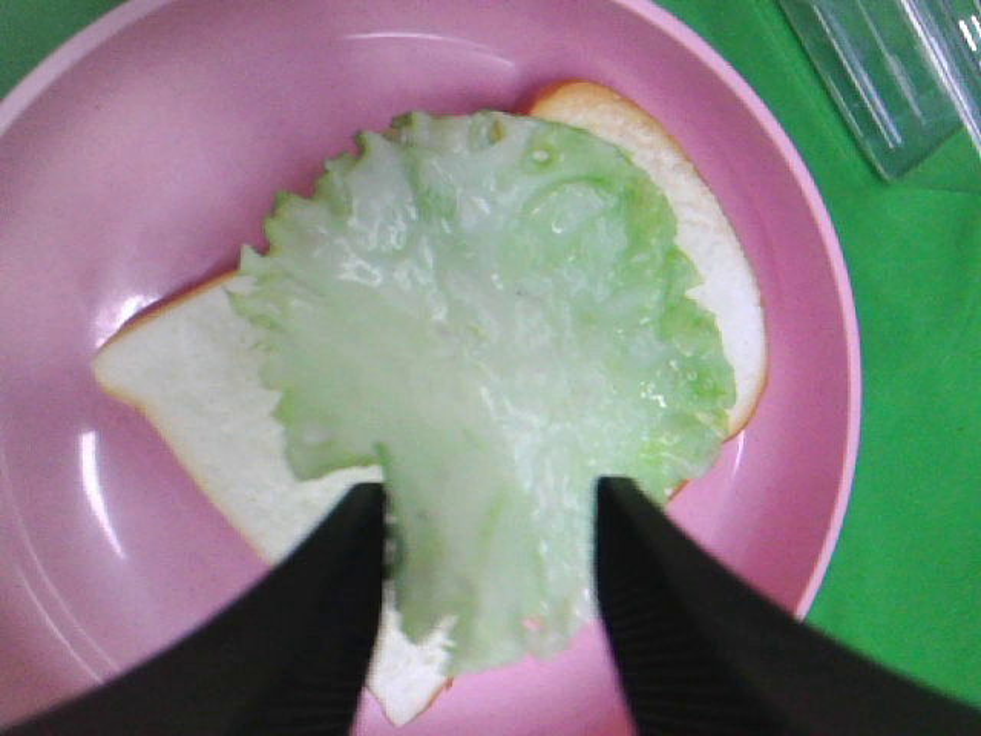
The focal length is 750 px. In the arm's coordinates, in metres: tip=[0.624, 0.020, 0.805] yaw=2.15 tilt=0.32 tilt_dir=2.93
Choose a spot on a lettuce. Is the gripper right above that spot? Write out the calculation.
Lettuce: pixel (479, 322)
Going straight down, the gripper lands at: (458, 486)
Offset right in the image: about 0.009 m
Offset up in the image: about 0.028 m
Image right, in the arm's axes = (cos(yaw), sin(yaw)) = (cos(2.15), sin(2.15)) = (-0.547, 0.837)
Image up, in the arm's axes = (-sin(yaw), cos(yaw)) = (-0.837, -0.547)
Move = offset right * image right + offset up * image up = 0.009 * (-0.547, 0.837) + 0.028 * (-0.837, -0.547) = (-0.028, -0.008) m
New position = tip + move = (0.624, 0.020) + (-0.028, -0.008) = (0.596, 0.012) m
Distance to move = sqrt((-0.028)^2 + (-0.008)^2) = 0.029 m
Lined up (within 0.02 m)? 0.029 >= 0.02, so no
